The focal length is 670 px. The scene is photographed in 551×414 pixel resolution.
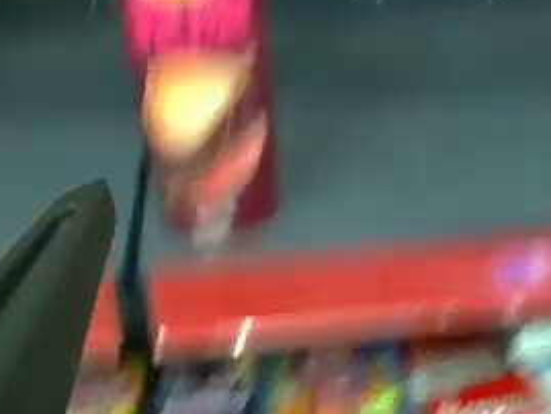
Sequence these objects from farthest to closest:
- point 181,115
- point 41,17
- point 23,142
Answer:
point 41,17 → point 23,142 → point 181,115

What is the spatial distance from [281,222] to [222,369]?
1.409 feet

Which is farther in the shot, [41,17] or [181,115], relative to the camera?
[41,17]

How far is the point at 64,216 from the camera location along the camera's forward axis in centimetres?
11.6

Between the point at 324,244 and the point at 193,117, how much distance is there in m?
0.094

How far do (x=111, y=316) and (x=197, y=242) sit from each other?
56mm

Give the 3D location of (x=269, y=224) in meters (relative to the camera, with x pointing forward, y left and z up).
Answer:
(0.352, 0.002, -0.009)

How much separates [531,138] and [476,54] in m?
0.119

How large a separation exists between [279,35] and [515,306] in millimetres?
301

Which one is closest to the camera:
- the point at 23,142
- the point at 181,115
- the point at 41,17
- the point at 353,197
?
the point at 181,115

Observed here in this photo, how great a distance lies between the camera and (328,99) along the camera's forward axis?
46.0 cm

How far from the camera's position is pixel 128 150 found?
421mm

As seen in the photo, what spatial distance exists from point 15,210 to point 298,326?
170 mm

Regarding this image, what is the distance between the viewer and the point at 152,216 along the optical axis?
0.365 metres

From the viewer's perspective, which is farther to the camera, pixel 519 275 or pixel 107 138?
pixel 107 138

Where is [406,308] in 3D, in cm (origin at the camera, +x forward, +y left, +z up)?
(33.8, -6.8, -5.2)

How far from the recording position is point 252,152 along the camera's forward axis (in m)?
0.316

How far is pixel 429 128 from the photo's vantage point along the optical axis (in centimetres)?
42.4

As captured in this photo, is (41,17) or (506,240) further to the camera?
(41,17)

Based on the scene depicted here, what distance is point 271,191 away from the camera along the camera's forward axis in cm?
33.9

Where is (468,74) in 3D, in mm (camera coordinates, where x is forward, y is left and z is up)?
(479, -140, 95)

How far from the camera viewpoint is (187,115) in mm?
298

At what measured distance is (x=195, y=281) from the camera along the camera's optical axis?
332 mm
